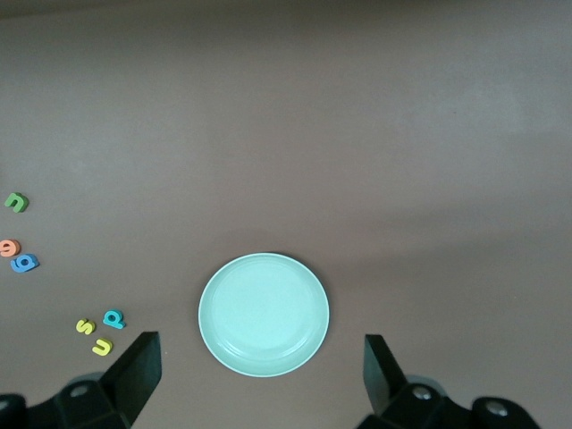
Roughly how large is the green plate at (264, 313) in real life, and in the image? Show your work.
Actual size ≈ 19.8 cm
Edges: (198, 315), (329, 315)
Apparent size = 329 - 198 = 131 px
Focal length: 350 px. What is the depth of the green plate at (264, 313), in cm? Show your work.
Depth = focal length * actual size / apparent size = 350 * 19.8 / 131 = 52.9 cm
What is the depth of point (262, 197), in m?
0.526
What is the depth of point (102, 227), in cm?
52.4
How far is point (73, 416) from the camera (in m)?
0.095
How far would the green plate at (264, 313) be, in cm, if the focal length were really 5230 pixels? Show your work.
Depth = focal length * actual size / apparent size = 5230 * 19.8 / 131 = 790.5 cm
